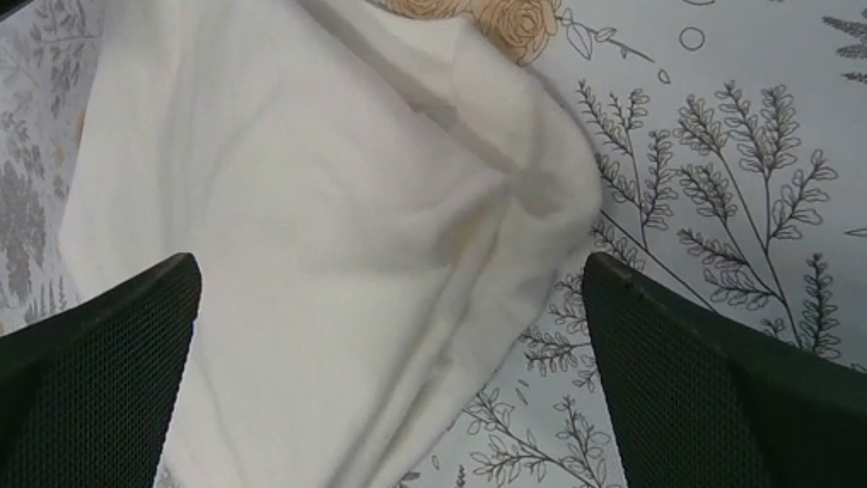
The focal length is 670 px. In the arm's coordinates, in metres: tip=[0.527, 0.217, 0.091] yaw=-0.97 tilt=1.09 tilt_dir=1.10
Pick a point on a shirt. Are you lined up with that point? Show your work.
Shirt: at (311, 207)
Going straight down, the gripper lands at: (552, 246)
Error right in the picture ~ -0.073 m
Error up in the picture ~ 0.011 m
Picture right, in the arm's axes = (cos(yaw), sin(yaw)) = (cos(-0.97), sin(-0.97)) = (0.565, -0.825)
Picture up, in the arm's axes = (-sin(yaw), cos(yaw)) = (0.825, 0.565)
Move = error right * picture right + error up * picture up = -0.073 * (0.565, -0.825) + 0.011 * (0.825, 0.565) = (-0.032, 0.066) m
New position = tip + move = (0.527, 0.217) + (-0.032, 0.066) = (0.495, 0.283) m
Length of the move = sqrt((-0.032)**2 + 0.066**2) = 0.073 m
Lined up (within 0.02 m)? 0.073 >= 0.02, so no
